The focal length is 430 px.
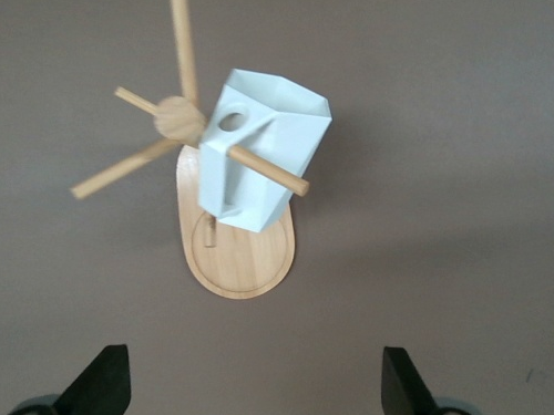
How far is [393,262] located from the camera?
551 mm

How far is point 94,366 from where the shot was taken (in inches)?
5.24

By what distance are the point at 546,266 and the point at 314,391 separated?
34.8 cm

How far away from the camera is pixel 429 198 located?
546 mm

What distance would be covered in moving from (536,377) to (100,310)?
1.915 ft

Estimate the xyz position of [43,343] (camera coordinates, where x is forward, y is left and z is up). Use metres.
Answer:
(0.552, 0.301, -0.176)

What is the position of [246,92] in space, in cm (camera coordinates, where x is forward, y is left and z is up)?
(28.6, 2.0, 7.7)

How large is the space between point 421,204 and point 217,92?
0.293m

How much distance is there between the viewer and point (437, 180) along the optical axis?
1.788 ft

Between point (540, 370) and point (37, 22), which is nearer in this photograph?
point (37, 22)

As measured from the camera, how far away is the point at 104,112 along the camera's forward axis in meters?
0.532

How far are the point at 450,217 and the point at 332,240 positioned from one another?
15.5 centimetres

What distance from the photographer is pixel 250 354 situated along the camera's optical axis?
557 mm

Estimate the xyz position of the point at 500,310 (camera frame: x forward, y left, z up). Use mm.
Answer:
(558, -294, -136)

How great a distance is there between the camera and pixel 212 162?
28.1 cm

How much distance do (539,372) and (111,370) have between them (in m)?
0.613

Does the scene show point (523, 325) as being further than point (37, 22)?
Yes

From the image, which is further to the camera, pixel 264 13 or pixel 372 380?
pixel 372 380

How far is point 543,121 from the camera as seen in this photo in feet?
1.777

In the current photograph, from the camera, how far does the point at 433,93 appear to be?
537 millimetres

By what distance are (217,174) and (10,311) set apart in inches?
16.85
